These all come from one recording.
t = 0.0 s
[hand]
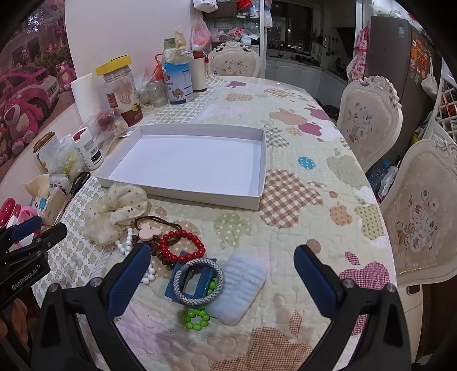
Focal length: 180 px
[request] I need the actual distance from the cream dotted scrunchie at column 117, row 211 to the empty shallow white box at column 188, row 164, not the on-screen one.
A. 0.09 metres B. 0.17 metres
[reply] B
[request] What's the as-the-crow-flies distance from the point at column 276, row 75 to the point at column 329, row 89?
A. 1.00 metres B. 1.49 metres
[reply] A
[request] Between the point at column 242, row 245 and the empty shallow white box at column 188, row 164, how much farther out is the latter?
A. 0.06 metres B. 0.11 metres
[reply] B
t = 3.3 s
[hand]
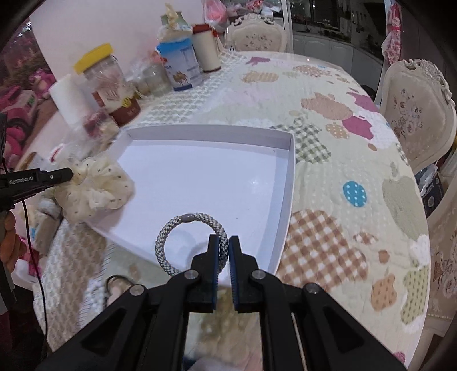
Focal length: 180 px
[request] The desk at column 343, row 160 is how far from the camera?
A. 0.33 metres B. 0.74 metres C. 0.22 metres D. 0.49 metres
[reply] C
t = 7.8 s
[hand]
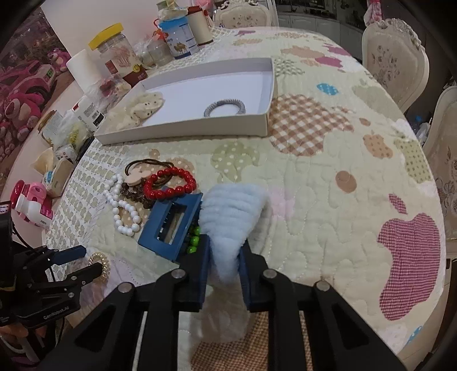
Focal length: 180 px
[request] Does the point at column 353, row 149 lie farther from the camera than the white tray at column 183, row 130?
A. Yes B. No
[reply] B
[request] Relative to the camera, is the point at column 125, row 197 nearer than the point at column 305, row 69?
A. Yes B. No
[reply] A
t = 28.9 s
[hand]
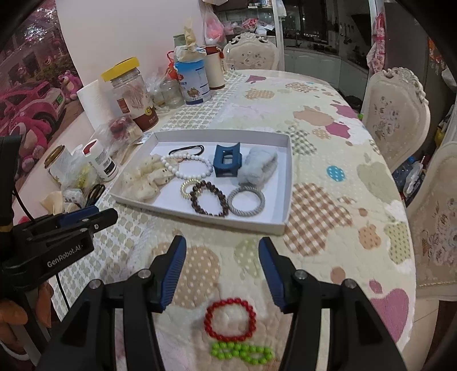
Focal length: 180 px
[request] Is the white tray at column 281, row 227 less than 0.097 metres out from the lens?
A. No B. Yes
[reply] A
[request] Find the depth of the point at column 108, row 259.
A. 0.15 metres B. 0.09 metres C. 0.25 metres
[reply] C
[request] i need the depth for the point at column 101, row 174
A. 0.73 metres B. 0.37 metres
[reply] B
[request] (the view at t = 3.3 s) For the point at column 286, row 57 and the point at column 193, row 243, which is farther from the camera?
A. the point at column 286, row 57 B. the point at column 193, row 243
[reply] A
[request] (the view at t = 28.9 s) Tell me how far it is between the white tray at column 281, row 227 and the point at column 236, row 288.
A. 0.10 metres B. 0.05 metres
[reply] A
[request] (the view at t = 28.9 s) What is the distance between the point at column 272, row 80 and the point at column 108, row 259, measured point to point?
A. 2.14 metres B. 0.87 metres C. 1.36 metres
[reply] B
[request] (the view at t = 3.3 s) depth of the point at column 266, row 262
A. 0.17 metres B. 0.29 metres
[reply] A
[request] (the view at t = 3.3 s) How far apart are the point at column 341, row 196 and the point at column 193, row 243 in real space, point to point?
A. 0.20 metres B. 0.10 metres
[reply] A
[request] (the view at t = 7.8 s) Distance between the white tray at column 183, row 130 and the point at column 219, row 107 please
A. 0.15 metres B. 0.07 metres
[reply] B
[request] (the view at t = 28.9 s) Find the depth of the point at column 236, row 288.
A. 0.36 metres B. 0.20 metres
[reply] B
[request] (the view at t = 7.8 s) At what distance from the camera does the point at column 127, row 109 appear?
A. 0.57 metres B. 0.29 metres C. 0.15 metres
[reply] B
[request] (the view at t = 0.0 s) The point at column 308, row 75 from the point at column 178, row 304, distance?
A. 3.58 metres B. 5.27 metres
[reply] A
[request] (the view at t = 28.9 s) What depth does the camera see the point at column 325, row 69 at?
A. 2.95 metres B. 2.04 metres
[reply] B
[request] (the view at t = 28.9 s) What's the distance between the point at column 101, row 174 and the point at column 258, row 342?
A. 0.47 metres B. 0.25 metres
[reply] A
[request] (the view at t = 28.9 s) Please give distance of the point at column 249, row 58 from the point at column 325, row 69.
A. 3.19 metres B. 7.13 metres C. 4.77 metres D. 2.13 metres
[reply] D
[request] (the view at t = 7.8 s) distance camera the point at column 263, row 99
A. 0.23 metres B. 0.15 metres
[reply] A
